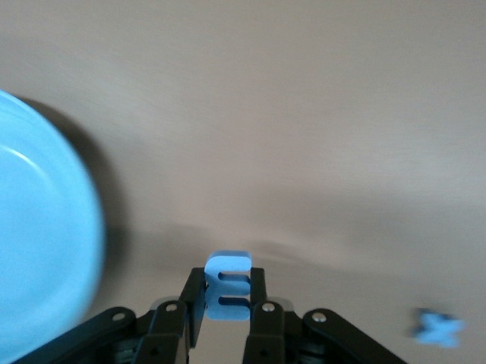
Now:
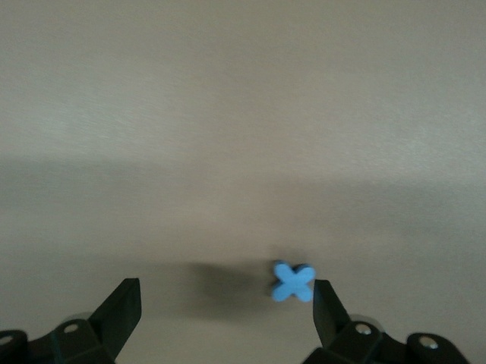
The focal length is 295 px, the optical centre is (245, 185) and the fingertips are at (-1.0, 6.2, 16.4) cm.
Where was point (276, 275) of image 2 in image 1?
[425, 321]
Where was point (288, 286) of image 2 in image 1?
[437, 332]
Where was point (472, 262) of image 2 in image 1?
out of view
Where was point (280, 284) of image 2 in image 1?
[429, 330]
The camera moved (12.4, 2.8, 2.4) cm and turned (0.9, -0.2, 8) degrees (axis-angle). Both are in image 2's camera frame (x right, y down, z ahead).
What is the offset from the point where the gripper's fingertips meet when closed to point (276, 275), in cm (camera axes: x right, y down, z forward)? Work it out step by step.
In image 1: (425, 321)
Lens distortion: small
Without the rotation = (425, 321) rotated by (-0.9, 0.2, -8) degrees = (445, 300)
Disparity in x = 445 − 276 = 169 px
Pixels from centre = 445 − 245 = 200 px
Depth = (focal length × move right − pixels from centre × move ahead) ÷ disparity = (295 × 12.4 − 200 × 2.4) ÷ 169 = (3658 − 480) ÷ 169 = 3178 ÷ 169 = 18.8 cm
Right of the camera = (x − centre x) × depth ÷ focal length = (276 − 245) × 18.8 ÷ 295 = 2.0 cm
Down from the camera = (y − centre y) × depth ÷ focal length = (275 − 185) × 18.8 ÷ 295 = 5.7 cm
From the fingertips = (right, down, depth) − fingertips = (2.0, 5.7, 18.8) − (-1.0, 6.2, 16.4) = (3.0, -0.5, 2.4) cm
Between the fingers? no
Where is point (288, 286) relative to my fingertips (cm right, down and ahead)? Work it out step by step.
In image 1: (437, 332)
Lens distortion: small
Without the rotation = (437, 332) rotated by (-0.9, 0.2, -8) degrees = (459, 310)
Disparity in x = 459 − 288 = 171 px
Pixels from centre = 459 − 245 = 214 px
Depth = (focal length × move right − pixels from centre × move ahead) ÷ disparity = (295 × 12.4 − 214 × 2.4) ÷ 171 = (3658 − 513.6) ÷ 171 = 3144.4 ÷ 171 = 18.4 cm
Right of the camera = (x − centre x) × depth ÷ focal length = (288 − 245) × 18.4 ÷ 295 = 2.7 cm
Down from the camera = (y − centre y) × depth ÷ focal length = (286 − 185) × 18.4 ÷ 295 = 6.3 cm
From the fingertips = (right, down, depth) − fingertips = (2.7, 6.3, 18.4) − (-1.0, 6.2, 16.4) = (3.7, 0.1, 2.0) cm
Between the fingers? no
